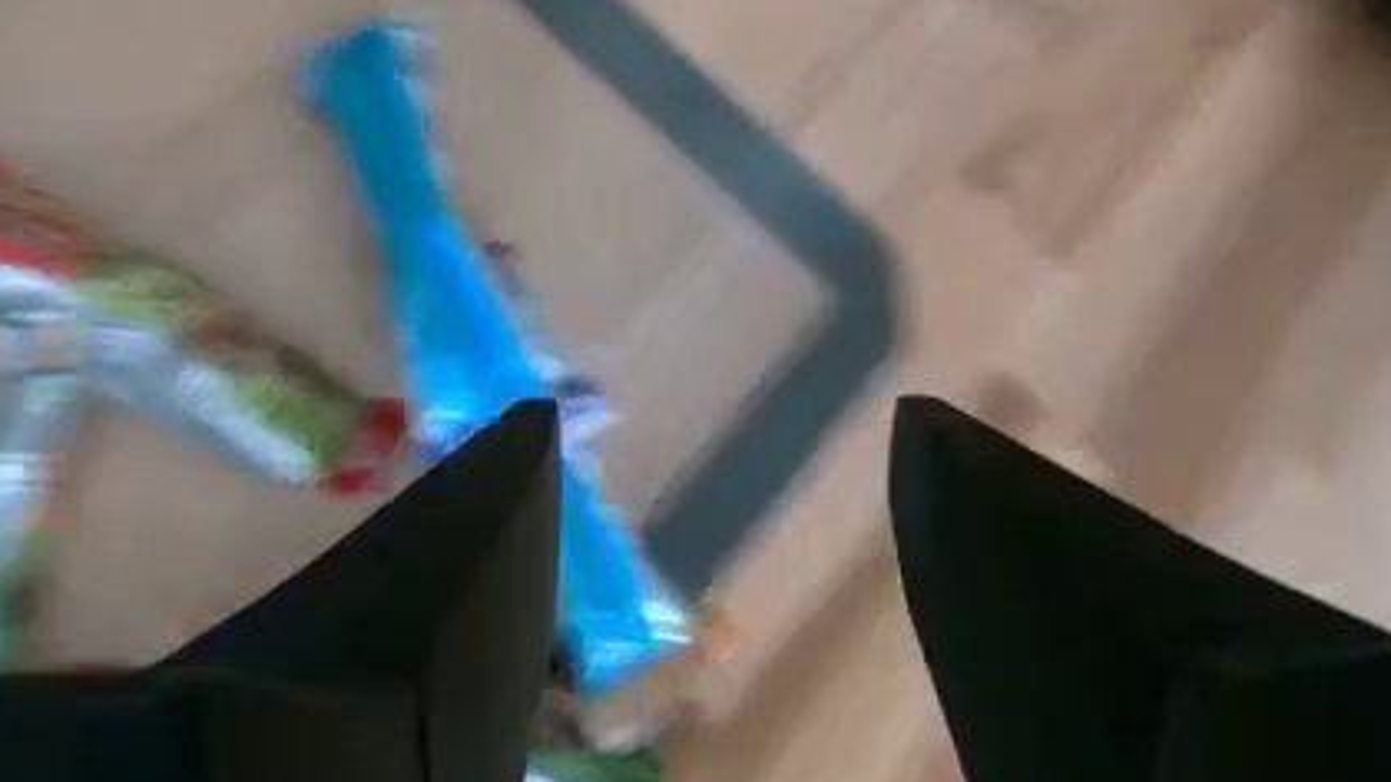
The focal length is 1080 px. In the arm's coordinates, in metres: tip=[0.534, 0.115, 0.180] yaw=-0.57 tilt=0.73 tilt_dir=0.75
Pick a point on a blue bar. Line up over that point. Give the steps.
Blue bar: pixel (432, 303)
Going straight down, the gripper lands at: (513, 561)
Offset right in the image ≈ -0.026 m
Offset up in the image ≈ 0.054 m
Image right, in the arm's axes = (cos(yaw), sin(yaw)) = (cos(-0.57), sin(-0.57)) = (0.842, -0.540)
Image up, in the arm's axes = (-sin(yaw), cos(yaw)) = (0.540, 0.842)
Move = offset right · image right + offset up · image up = -0.026 · (0.842, -0.540) + 0.054 · (0.540, 0.842) = (0.007, 0.060) m
Target = tip + move = (0.534, 0.115) + (0.007, 0.060) = (0.541, 0.175) m
Distance to move = √(0.007² + 0.060²) = 0.060 m
Lined up already (within 0.02 m)? 0.060 ≥ 0.02, so no
